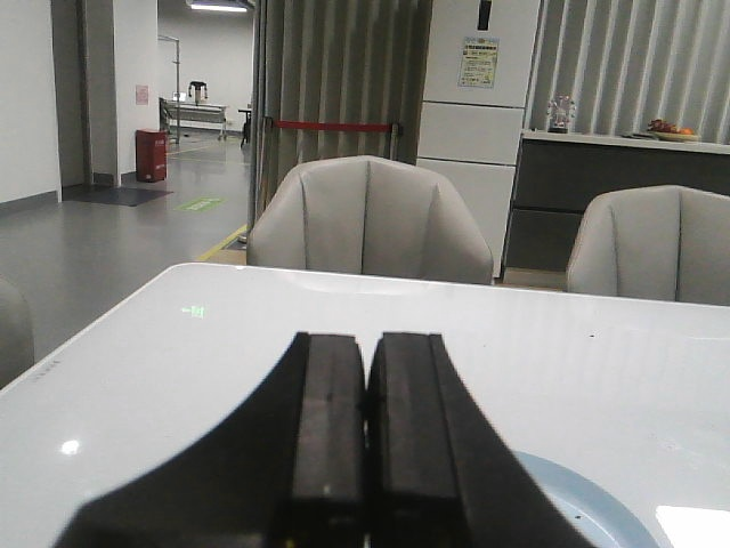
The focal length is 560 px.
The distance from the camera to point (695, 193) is 110 centimeters.
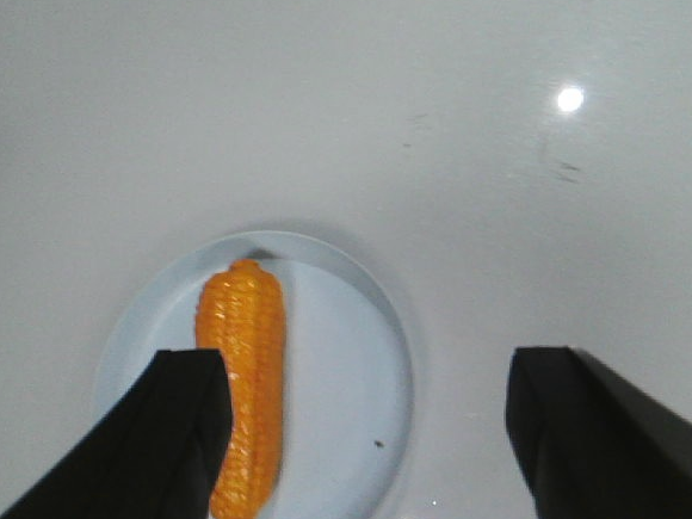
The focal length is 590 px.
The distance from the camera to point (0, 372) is 38 centimeters.
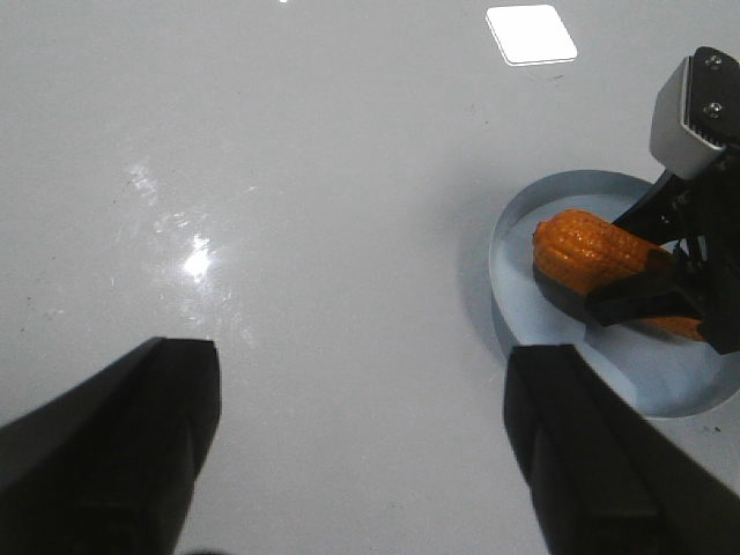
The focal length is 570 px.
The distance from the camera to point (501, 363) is 36 centimeters.
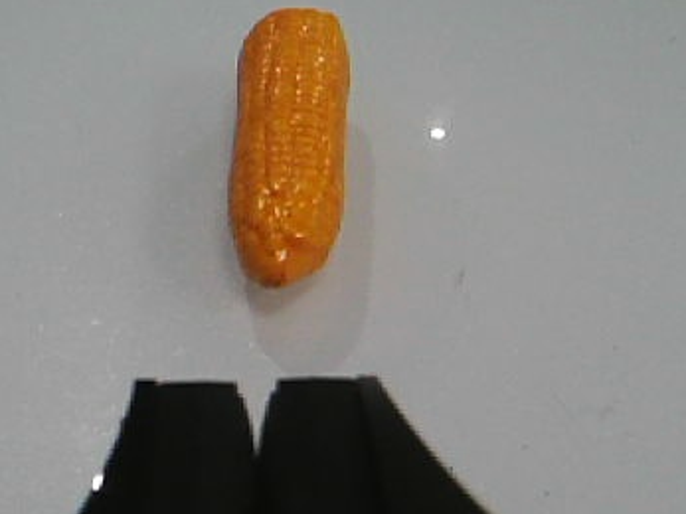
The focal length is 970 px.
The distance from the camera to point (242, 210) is 31 centimeters.
